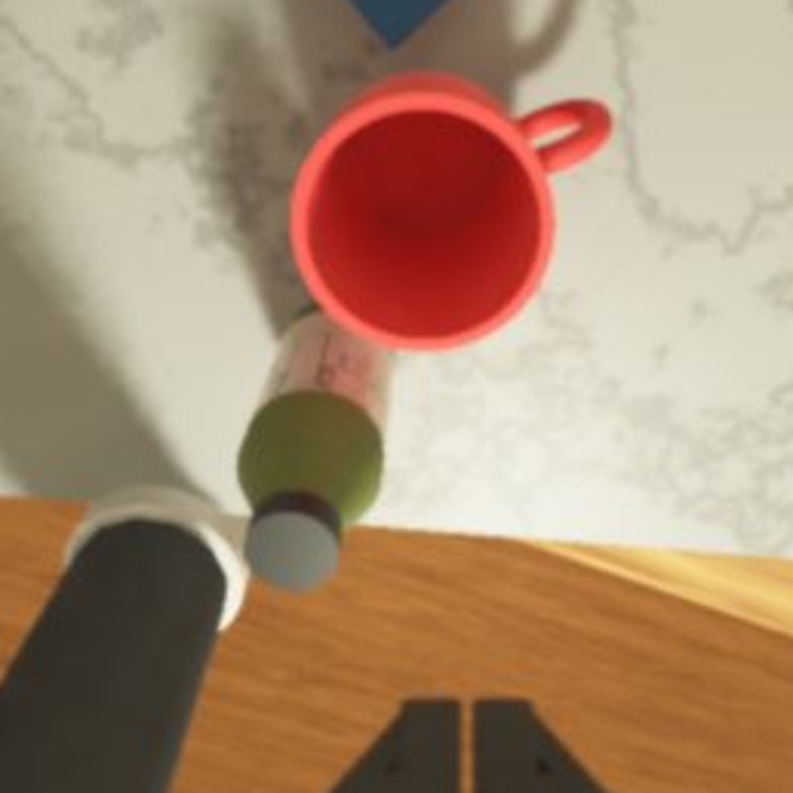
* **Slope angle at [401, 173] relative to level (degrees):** 0 deg
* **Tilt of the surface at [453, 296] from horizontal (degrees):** 88 deg
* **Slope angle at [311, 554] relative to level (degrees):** 0 deg
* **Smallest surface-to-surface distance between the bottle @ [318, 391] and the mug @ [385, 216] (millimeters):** 28 millimeters
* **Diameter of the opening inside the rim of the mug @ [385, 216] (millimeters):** 75 millimeters
